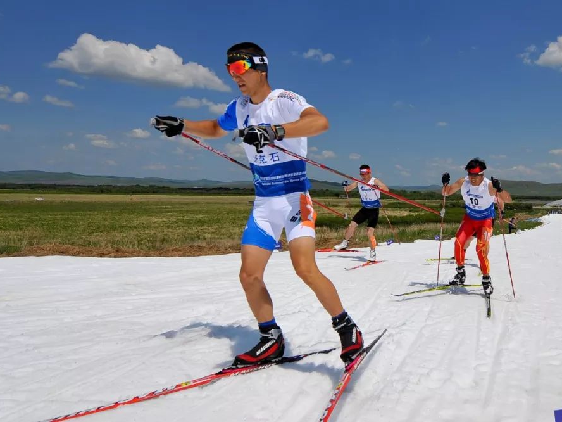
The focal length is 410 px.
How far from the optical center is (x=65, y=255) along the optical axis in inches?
485

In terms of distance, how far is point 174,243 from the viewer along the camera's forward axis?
18.2 meters

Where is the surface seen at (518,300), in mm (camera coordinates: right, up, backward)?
(4106, -1541, -7200)

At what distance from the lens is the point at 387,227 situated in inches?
1313

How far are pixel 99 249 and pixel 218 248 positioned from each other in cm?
431

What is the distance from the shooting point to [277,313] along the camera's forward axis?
20.2ft

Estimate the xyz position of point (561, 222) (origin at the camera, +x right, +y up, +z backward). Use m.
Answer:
(37.69, -1.48, -55.88)

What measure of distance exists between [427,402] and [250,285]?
179cm

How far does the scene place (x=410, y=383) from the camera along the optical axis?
148 inches

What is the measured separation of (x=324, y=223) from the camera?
32.5 meters

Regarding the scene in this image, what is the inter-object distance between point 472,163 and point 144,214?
56329 mm

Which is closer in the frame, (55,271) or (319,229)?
(55,271)

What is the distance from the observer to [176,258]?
42.0 feet

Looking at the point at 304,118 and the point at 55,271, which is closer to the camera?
the point at 304,118

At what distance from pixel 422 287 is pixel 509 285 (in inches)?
75.8

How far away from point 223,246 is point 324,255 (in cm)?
466

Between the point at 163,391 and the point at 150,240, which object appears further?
the point at 150,240

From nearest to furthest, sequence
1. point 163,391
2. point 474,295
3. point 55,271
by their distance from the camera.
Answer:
1. point 163,391
2. point 474,295
3. point 55,271

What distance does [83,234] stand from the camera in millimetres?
27921

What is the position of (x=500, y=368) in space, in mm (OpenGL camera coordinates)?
(2184, -1563, -4125)

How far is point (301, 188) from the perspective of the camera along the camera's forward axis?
3948 millimetres

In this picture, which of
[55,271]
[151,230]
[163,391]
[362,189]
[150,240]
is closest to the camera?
[163,391]

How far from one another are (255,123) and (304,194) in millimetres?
826
